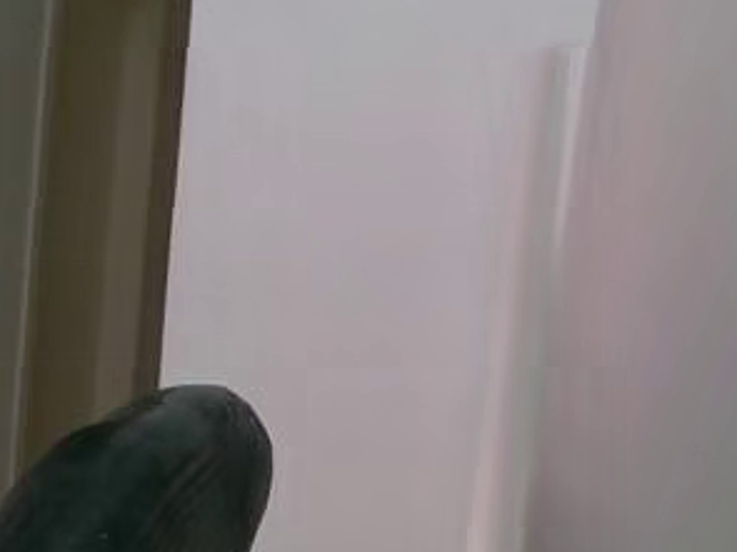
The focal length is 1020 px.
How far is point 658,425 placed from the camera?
81 mm

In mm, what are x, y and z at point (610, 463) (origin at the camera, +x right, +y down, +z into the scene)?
(20, 16, 83)

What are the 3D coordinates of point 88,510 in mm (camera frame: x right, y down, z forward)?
(-19, 16, 69)

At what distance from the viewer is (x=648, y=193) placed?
0.084 metres

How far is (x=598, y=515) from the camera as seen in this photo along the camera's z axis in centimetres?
8.3

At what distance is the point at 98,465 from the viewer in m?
0.074

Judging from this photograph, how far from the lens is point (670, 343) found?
81mm

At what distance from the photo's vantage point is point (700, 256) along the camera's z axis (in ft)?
0.265

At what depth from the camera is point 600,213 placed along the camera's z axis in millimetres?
89

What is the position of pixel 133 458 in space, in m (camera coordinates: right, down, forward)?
(-0.017, 0.014, 0.076)

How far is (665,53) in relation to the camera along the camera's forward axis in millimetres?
85

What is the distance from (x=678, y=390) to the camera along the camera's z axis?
0.263 ft
